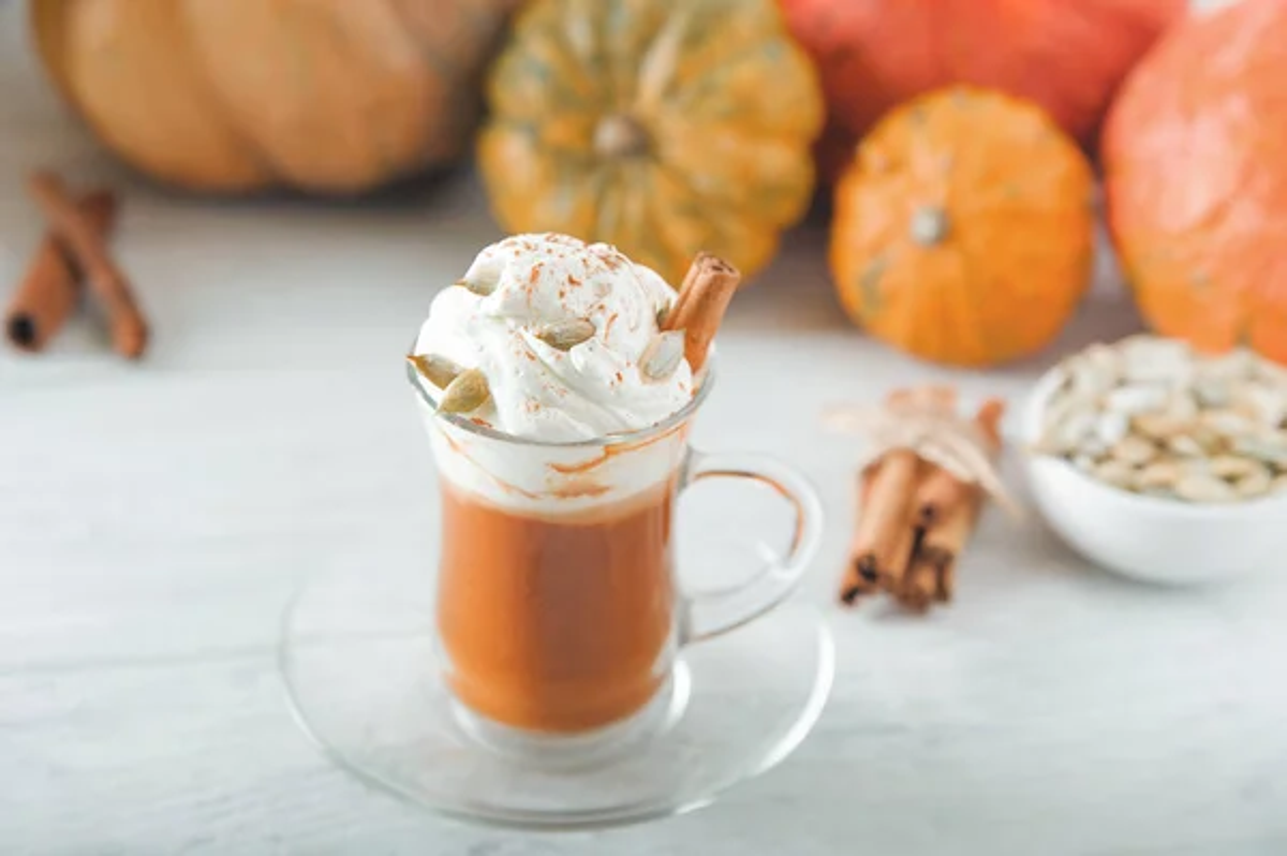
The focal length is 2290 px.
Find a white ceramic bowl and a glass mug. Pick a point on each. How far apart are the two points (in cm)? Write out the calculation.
White ceramic bowl: at (1150, 520), depth ≈ 65.9 cm
Glass mug: at (582, 578), depth ≈ 58.5 cm
Offset in the image plane ≈ 16.2 cm
Depth offset = 65.9 − 58.5 = 7.4 cm
Straight-line distance = √(offset in the image plane² + depth offset²) = √(16.2² + 7.4²) = 17.8 cm
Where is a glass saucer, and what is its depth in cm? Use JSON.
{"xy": [494, 781], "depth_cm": 59.4}
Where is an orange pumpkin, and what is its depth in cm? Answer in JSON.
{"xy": [964, 228], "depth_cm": 77.2}
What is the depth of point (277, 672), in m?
0.63
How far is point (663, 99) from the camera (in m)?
0.80
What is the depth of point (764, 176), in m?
0.81
